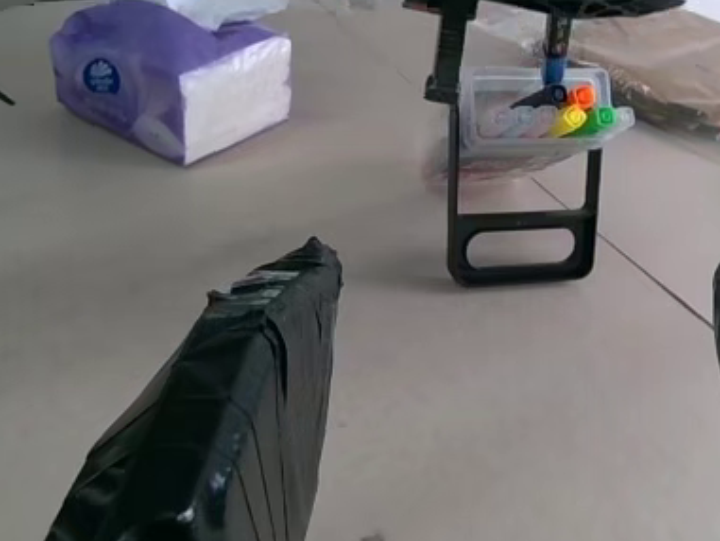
Operator: Find the true width of the purple tissue pack. In cm, please. Use a full sentence.
Robot: The purple tissue pack measures 8.1 centimetres across.
Operator: What's the real length of the purple tissue pack, longest dimension in cm? Use a full sentence.
Robot: A ruler laid along the purple tissue pack would read about 13.9 centimetres.
Operator: Find the depth of the purple tissue pack. In cm, please. Use a full sentence.
Robot: The purple tissue pack is at a depth of 39.8 centimetres.
